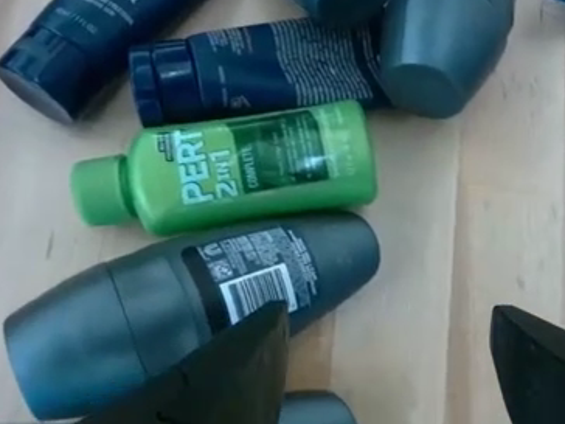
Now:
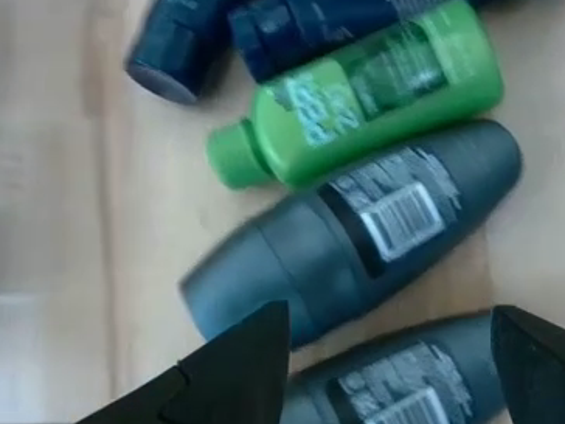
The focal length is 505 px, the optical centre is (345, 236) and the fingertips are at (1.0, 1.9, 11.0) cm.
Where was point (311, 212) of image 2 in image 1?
[169, 270]
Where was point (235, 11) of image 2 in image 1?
[136, 48]
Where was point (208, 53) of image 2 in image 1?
[97, 79]
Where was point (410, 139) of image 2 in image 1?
[283, 218]
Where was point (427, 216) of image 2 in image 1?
[283, 297]
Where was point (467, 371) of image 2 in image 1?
out of view
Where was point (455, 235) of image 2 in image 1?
[305, 318]
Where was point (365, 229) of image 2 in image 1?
[221, 298]
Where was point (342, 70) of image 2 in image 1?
[232, 138]
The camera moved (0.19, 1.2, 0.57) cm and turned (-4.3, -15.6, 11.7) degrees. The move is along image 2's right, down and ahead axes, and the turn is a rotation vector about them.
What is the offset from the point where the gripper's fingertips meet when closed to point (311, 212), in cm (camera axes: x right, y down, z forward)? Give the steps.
Match in image 1: (169, 270)
Lens distortion: small
With the camera's turn undone = (169, 270) rotated by (4.3, 15.6, -11.7) degrees = (319, 251)
Parallax in y = 251 − 212 = 39 px
Pixels from centre = 251 − 236 = 15 px
Depth = (focal length × move down − pixels from centre × move ahead) / parallax = (505 × 1.2 − 15 × 0.57) / 39 = (606 − 8.55) / 39 = 597.45 / 39 = 15.3 cm
Right of the camera = (x − centre x) × depth / focal length = (311 − 345) × 15.3 / 505 = -1.0 cm
Down from the camera = (y − centre y) × depth / focal length = (212 − 236) × 15.3 / 505 = -0.7 cm
From the fingertips = (right, down, depth) − fingertips = (-1.0, -0.7, 15.3) − (1.0, 1.9, 11.0) = (-2.0, -2.6, 4.3) cm
Between the fingers? no
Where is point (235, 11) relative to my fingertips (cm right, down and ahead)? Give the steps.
Match in image 1: (136, 48)
Lens distortion: small
With the camera's turn undone = (136, 48) rotated by (4.3, 15.6, -11.7) degrees = (245, 52)
Parallax in y = 52 − 11 = 41 px
Pixels from centre = 52 − 236 = -184 px
Depth = (focal length × move down − pixels from centre × move ahead) / parallax = (505 × 1.2 − (-184) × 0.57) / 41 = (606 − (-104.88)) / 41 = 710.88 / 41 = 17.3 cm
Right of the camera = (x − centre x) × depth / focal length = (235 − 345) × 17.3 / 505 = -3.8 cm
Down from the camera = (y − centre y) × depth / focal length = (11 − 236) × 17.3 / 505 = -7.7 cm
From the fingertips = (right, down, depth) − fingertips = (-3.8, -7.7, 17.3) − (1.0, 1.9, 11.0) = (-4.8, -9.6, 6.3) cm
Between the fingers? no
